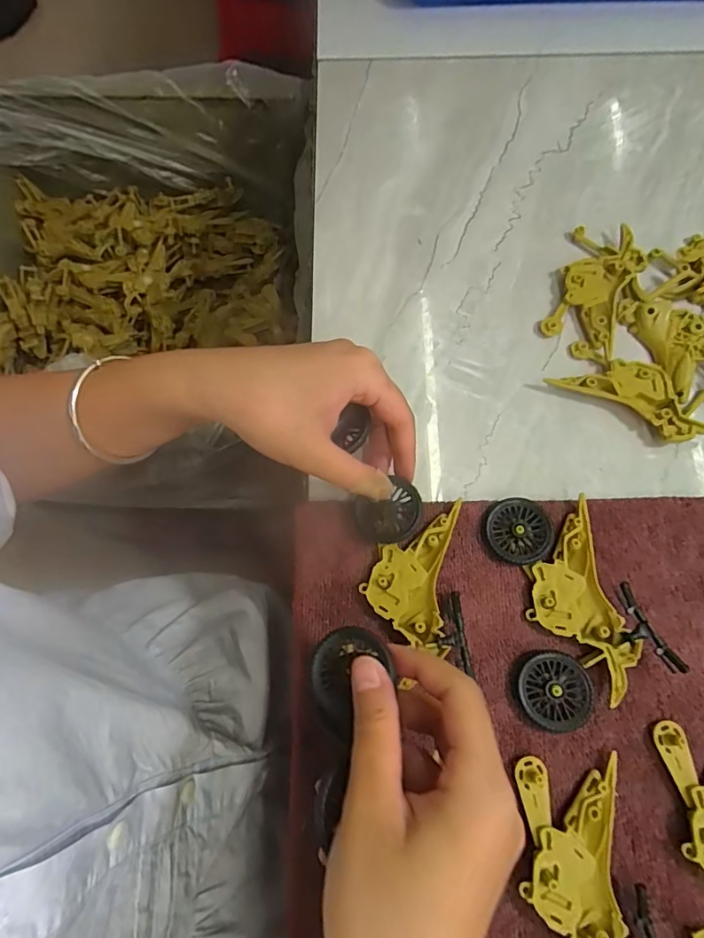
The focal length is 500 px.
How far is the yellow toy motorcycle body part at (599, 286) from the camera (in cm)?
33.6
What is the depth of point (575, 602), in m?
0.260
